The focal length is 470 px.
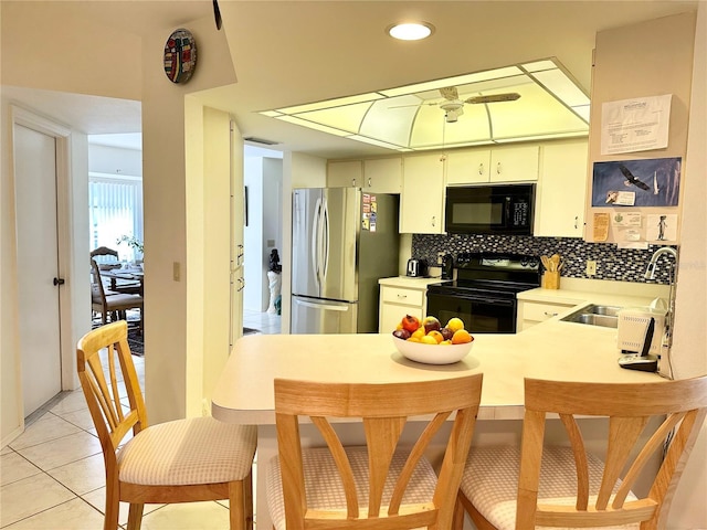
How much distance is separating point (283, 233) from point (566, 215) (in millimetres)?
2595

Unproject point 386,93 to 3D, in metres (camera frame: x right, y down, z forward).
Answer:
(0.18, -0.94, 2.54)

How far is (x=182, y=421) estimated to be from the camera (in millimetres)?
1666

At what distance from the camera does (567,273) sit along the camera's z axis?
149 inches

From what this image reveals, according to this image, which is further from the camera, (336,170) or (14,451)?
(336,170)

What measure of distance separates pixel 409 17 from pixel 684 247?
3.85 ft

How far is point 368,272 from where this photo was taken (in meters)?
4.31

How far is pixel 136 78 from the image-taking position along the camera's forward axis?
274 cm

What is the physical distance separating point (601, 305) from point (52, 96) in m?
3.66

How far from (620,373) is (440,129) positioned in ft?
9.18

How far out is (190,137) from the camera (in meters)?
2.58

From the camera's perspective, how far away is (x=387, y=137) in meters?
3.84

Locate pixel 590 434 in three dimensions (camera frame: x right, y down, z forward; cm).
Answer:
(78, 56, 154)

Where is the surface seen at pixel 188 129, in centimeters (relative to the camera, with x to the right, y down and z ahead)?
(-91, -74, 256)

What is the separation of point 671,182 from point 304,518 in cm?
151

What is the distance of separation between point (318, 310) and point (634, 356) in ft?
9.82

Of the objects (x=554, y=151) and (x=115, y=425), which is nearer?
(x=115, y=425)

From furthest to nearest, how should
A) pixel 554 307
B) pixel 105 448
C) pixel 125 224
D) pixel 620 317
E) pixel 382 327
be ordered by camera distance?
pixel 125 224 → pixel 382 327 → pixel 554 307 → pixel 620 317 → pixel 105 448

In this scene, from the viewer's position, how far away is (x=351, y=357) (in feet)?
5.59

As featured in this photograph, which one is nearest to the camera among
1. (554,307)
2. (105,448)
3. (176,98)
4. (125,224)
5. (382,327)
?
(105,448)

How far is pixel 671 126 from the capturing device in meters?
1.52

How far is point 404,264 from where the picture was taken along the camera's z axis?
4.73m

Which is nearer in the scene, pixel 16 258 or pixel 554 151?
pixel 16 258
